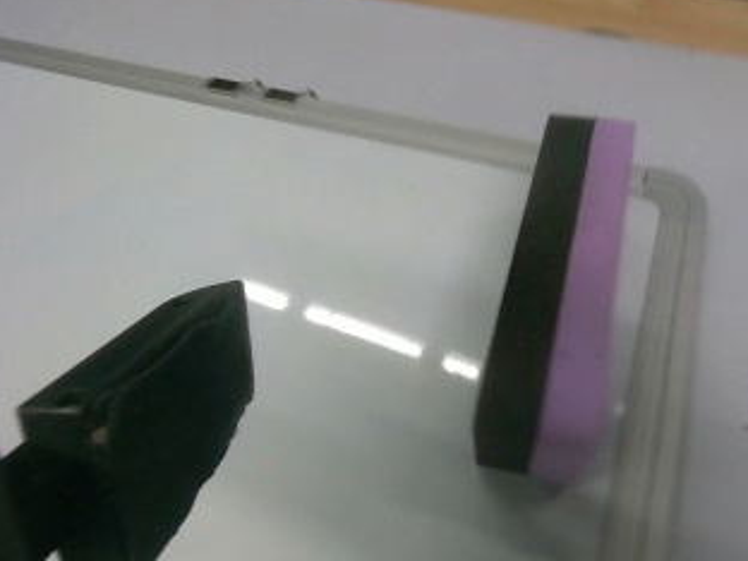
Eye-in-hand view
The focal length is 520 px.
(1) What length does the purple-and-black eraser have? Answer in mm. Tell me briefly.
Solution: 112 mm, roughly.
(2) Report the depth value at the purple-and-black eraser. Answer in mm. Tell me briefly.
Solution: The depth is 127 mm.
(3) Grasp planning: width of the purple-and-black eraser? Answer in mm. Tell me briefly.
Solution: Something like 28 mm.
